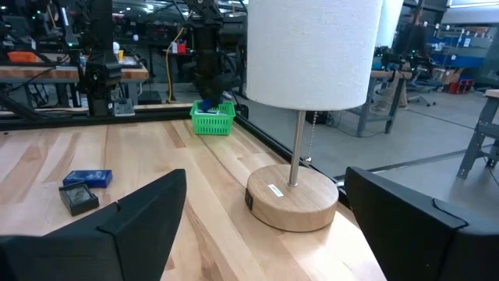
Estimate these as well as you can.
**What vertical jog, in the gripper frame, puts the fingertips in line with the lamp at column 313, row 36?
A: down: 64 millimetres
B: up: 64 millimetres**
B

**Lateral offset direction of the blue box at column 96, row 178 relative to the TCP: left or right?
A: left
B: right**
A

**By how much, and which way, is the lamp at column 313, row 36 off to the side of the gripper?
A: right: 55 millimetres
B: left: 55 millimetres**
A

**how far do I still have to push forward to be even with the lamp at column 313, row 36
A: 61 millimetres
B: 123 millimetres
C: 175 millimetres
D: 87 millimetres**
C

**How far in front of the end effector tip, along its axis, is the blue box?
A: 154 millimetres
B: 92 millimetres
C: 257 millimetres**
C

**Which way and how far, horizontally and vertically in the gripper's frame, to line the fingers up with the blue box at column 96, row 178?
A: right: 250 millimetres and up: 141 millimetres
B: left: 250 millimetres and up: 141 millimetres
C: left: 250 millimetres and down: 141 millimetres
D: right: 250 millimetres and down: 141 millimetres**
C

